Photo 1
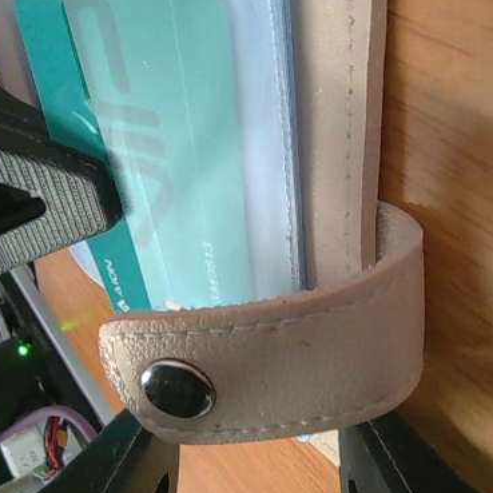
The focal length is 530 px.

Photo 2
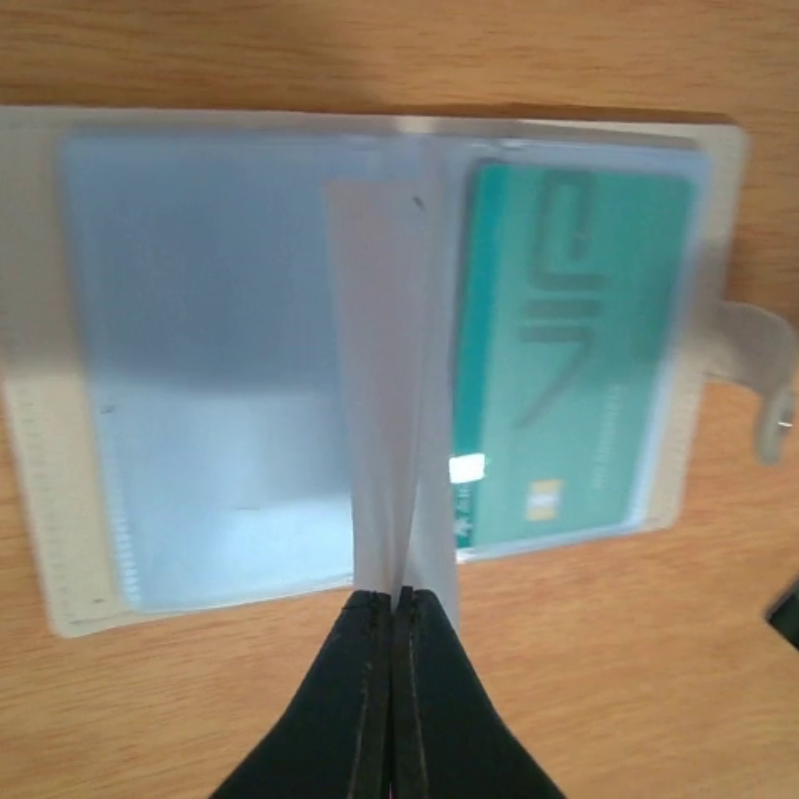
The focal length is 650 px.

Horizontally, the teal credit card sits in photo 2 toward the right.
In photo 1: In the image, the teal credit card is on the left.
